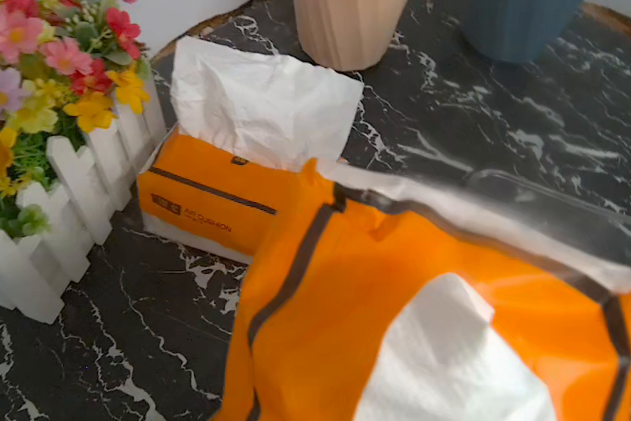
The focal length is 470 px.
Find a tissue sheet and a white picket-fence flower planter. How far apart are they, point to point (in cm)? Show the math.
Tissue sheet: pixel (266, 108), depth ≈ 34.5 cm
White picket-fence flower planter: pixel (35, 264), depth ≈ 33.3 cm
Offset across the image ≈ 19.6 cm
Depth offset = 34.5 - 33.3 = 1.2 cm
Total distance = √(offset across the image² + depth offset²) = √(19.6² + 1.2²) = 19.6 cm
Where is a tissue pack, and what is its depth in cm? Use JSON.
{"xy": [210, 197], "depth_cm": 35.7}
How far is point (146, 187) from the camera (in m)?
0.368
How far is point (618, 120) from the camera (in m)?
0.531
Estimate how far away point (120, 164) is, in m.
0.411
